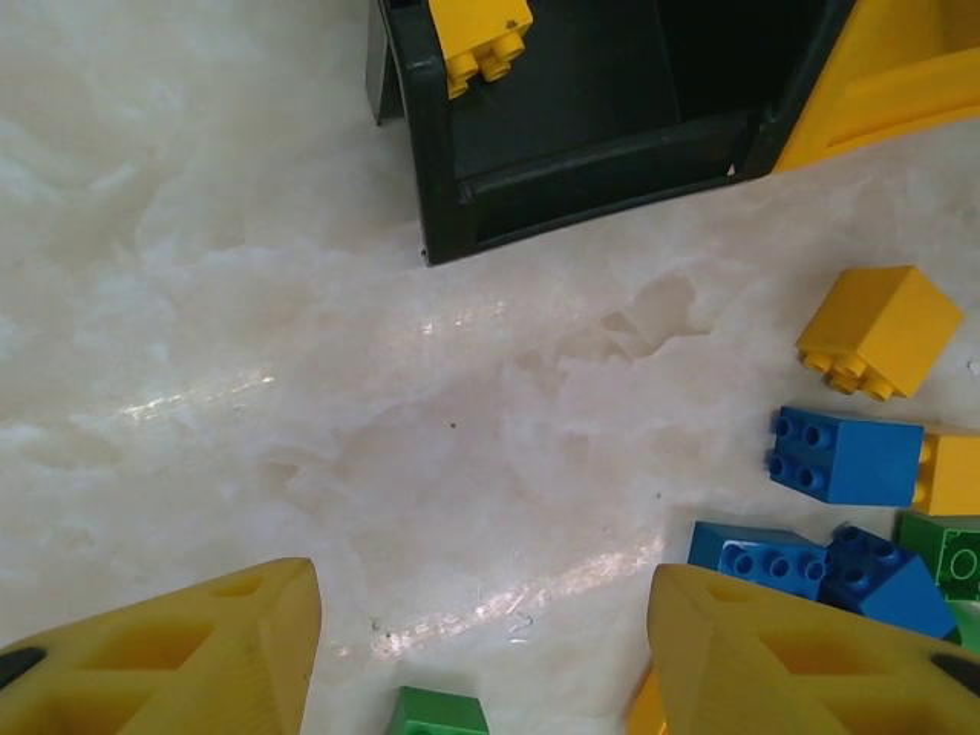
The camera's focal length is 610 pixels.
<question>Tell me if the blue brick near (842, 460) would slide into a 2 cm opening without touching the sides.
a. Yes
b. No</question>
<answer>b</answer>
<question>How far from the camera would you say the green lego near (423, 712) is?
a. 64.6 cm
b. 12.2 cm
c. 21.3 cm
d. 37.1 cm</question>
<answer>c</answer>
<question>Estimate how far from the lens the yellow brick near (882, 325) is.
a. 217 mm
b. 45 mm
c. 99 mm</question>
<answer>a</answer>
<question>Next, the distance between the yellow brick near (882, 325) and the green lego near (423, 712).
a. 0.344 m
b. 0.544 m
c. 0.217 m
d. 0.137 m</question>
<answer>c</answer>
